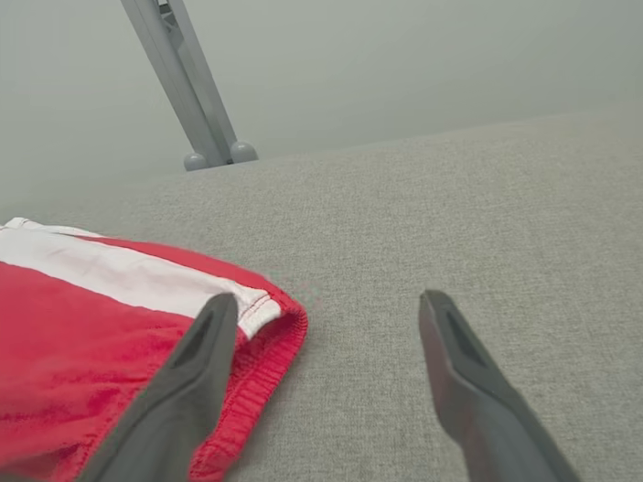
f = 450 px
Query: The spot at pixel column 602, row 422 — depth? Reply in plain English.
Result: The spot at pixel column 602, row 422 has a depth from the camera of 17.4 centimeters.
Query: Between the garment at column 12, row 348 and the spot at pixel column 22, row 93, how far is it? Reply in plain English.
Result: The straight-line distance between the spot at pixel column 22, row 93 and the garment at column 12, row 348 is 56.0 centimeters.
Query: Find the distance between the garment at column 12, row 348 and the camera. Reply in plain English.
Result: The distance between the lens and the garment at column 12, row 348 is 24.2 centimeters.
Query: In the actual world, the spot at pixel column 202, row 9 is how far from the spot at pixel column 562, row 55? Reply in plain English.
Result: Taking depth into account, the spot at pixel column 202, row 9 and the spot at pixel column 562, row 55 are 45.7 centimeters apart.
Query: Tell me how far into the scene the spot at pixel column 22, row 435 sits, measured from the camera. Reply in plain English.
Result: The camera sees the spot at pixel column 22, row 435 at a depth of 19.7 centimeters.
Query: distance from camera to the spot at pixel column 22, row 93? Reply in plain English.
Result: From the lens, the spot at pixel column 22, row 93 is about 64.7 centimeters away.
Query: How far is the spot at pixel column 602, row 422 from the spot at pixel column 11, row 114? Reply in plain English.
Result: A straight line from the spot at pixel column 602, row 422 to the spot at pixel column 11, row 114 would be 81.0 centimeters long.
